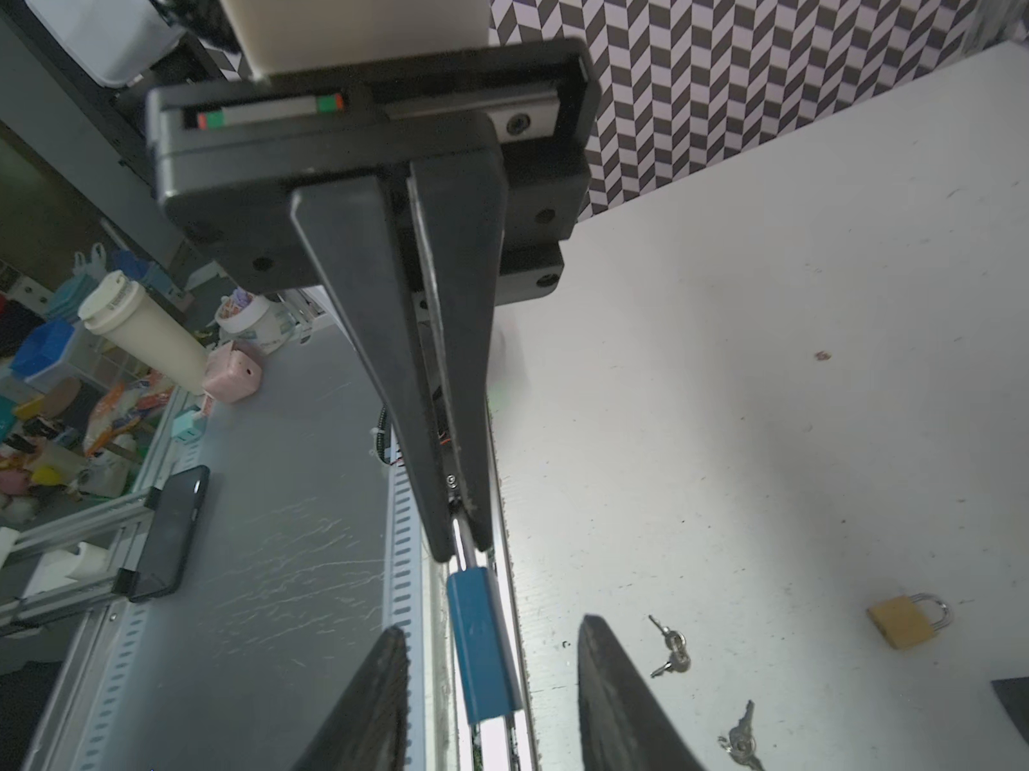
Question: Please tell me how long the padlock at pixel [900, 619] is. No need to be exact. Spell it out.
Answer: Two inches.

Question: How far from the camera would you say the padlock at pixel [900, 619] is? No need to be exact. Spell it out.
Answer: Eleven inches.

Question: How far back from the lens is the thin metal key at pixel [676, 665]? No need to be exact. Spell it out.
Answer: Thirteen inches.

